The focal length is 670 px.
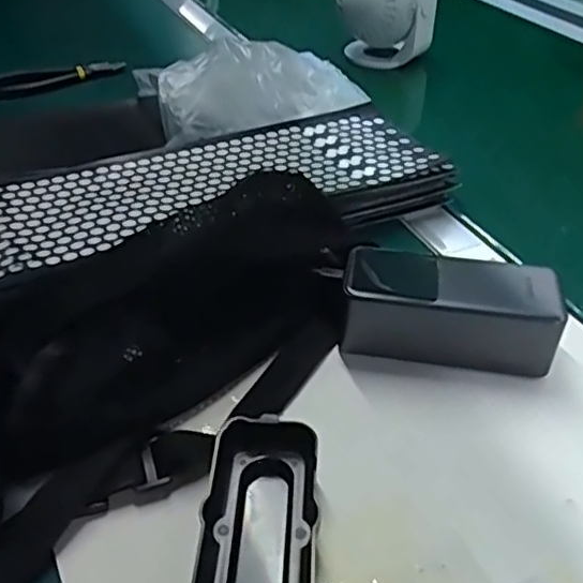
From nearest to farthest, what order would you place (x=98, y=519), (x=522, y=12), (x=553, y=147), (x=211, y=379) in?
(x=98, y=519)
(x=211, y=379)
(x=522, y=12)
(x=553, y=147)

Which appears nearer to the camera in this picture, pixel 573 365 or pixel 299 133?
pixel 573 365

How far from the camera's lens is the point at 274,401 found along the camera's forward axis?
15.17 inches

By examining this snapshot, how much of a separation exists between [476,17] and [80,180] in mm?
555

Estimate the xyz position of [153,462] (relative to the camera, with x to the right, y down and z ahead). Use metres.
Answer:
(-0.073, 0.090, 0.350)

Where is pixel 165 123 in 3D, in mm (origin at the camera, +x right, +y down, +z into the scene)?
(-109, -146, 576)

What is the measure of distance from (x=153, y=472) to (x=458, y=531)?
0.515ft

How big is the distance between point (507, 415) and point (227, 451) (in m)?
0.165

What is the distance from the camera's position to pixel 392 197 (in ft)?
1.748

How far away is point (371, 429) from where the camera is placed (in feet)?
1.253

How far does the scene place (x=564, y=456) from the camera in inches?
14.39

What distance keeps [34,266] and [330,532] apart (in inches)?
10.02

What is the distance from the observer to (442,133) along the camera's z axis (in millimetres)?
913

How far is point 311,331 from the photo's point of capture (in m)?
0.412

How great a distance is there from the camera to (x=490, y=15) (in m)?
0.821

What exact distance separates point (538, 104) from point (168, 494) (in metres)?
0.756

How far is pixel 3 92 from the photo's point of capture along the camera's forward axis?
739mm

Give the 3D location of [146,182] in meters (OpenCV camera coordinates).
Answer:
(-0.114, -0.086, 0.522)

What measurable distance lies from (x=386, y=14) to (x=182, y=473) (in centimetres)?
60.8

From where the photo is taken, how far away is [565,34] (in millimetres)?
849

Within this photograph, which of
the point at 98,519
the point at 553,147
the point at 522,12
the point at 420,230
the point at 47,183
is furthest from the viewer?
the point at 553,147

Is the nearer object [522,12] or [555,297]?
[555,297]

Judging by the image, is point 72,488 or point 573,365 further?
point 573,365
